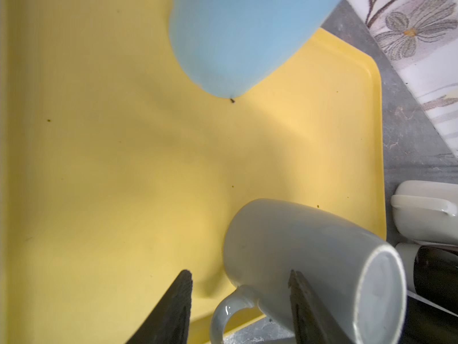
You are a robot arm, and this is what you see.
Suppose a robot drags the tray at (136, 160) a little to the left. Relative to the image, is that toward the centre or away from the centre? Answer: away from the centre
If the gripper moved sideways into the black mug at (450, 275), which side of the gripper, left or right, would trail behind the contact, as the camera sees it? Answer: left
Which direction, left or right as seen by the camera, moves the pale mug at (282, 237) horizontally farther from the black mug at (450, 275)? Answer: left
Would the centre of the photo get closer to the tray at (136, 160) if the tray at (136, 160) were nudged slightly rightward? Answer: yes
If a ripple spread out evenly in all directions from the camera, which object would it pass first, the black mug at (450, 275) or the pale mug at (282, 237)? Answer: the pale mug
